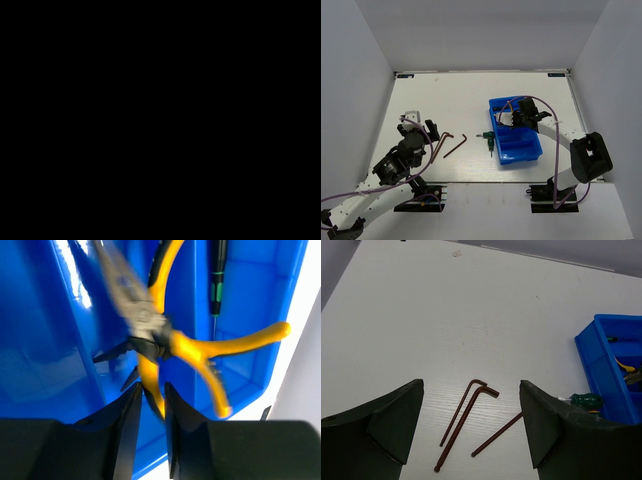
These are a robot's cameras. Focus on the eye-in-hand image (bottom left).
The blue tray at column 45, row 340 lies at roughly 6.1 inches from the camera.
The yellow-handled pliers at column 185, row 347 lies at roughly 5.0 inches from the camera.
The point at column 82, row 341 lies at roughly 6.5 inches from the camera.
